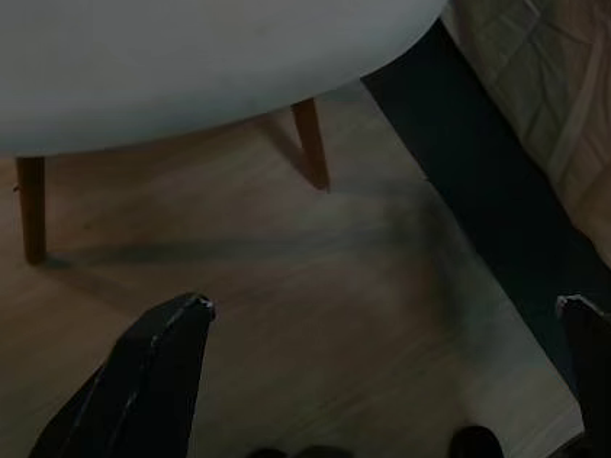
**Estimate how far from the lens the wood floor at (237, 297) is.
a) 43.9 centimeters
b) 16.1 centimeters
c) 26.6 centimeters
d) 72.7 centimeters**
d)

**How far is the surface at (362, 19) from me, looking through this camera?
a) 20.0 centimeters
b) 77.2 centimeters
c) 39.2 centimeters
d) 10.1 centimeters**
c)

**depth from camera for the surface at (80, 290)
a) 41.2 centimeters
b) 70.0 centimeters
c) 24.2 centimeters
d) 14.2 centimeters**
b)

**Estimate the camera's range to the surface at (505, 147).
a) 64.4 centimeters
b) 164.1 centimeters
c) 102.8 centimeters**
a)

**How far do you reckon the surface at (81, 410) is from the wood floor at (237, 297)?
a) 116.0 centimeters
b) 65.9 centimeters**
b)

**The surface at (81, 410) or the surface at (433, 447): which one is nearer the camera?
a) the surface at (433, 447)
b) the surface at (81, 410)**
b)

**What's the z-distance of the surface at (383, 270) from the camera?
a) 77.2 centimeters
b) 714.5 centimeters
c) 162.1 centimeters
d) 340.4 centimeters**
a)

